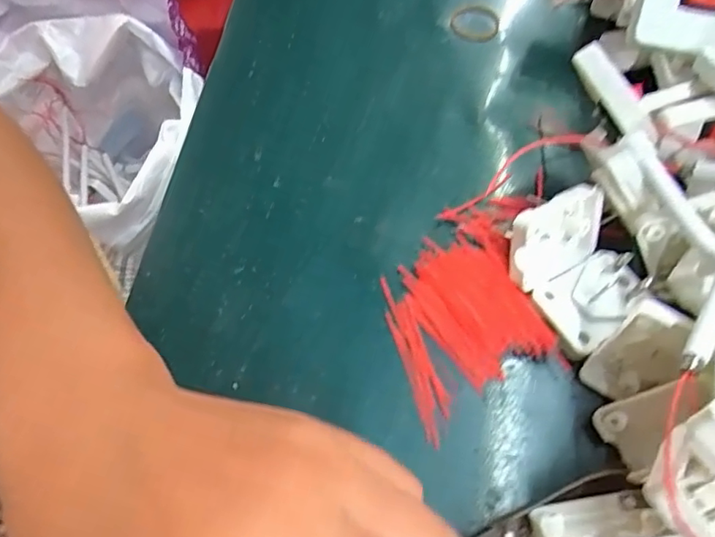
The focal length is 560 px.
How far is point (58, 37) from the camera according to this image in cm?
56.6

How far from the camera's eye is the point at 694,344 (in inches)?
8.06

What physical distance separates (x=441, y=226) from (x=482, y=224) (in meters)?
0.021

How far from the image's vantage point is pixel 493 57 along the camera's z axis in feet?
1.163

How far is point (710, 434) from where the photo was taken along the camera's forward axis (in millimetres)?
171

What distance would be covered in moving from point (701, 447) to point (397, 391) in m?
0.118

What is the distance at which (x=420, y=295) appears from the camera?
10.85 inches

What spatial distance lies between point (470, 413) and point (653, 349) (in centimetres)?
8.0

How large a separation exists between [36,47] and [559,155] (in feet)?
1.829

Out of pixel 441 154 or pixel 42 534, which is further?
pixel 441 154

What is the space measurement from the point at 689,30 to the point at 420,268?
178mm

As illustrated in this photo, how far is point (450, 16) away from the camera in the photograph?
36.7 centimetres

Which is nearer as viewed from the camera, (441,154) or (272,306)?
(272,306)

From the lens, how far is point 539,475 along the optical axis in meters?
0.244

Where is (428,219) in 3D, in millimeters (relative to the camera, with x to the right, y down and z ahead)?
(37, -25, 296)

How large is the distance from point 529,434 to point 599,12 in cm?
26.9

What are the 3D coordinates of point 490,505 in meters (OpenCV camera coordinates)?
(0.054, 0.097, 0.236)

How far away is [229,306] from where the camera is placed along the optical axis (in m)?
0.268

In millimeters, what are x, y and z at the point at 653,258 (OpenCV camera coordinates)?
(135, -5, 268)

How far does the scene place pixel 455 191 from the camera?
304 mm

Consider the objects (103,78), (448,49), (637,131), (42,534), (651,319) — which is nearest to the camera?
(42,534)

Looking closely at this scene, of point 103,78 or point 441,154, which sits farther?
point 103,78

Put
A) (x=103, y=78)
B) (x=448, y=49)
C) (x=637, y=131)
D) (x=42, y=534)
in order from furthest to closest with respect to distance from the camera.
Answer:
(x=103, y=78) > (x=448, y=49) > (x=637, y=131) > (x=42, y=534)
